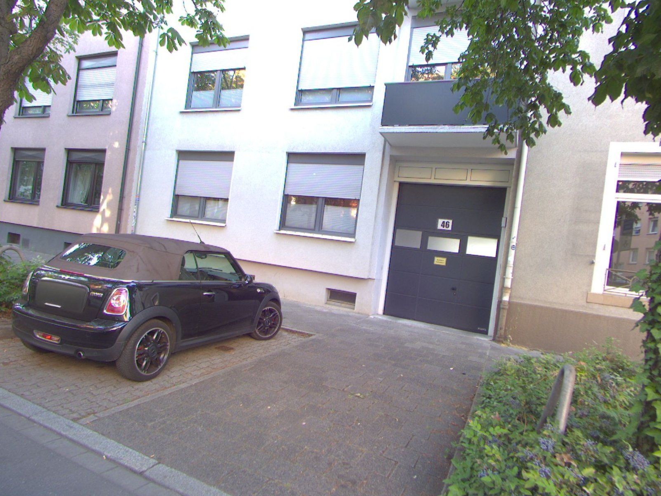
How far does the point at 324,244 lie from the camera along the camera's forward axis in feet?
31.4

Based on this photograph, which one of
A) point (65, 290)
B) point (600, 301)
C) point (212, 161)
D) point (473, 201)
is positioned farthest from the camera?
point (212, 161)

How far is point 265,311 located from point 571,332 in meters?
5.53

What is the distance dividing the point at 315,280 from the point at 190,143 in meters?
5.36

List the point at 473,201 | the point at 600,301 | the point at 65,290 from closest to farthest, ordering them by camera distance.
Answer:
the point at 65,290, the point at 600,301, the point at 473,201

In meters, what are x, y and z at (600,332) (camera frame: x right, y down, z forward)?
(4.79, 1.43, 7.16)

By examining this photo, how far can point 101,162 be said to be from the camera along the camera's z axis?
13304 mm

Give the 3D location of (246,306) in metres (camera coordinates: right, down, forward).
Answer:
(-1.18, 0.79, 5.70)

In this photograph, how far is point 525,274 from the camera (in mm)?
7805

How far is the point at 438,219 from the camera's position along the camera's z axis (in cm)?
921

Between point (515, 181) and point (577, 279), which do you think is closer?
point (577, 279)

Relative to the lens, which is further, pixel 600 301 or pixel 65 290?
pixel 600 301

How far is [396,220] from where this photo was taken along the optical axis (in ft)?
31.4

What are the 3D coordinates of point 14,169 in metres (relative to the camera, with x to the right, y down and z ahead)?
(-11.83, -2.82, 15.41)

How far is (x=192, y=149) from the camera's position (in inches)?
453

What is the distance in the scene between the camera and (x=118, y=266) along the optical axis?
4155mm

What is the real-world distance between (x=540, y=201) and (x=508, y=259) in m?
1.21

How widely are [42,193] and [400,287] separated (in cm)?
1293

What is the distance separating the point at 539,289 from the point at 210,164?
8.67 metres

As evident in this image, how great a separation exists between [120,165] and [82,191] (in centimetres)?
276

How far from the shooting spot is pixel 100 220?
12946mm

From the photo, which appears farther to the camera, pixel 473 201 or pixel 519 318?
pixel 473 201

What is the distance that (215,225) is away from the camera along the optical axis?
1091 cm
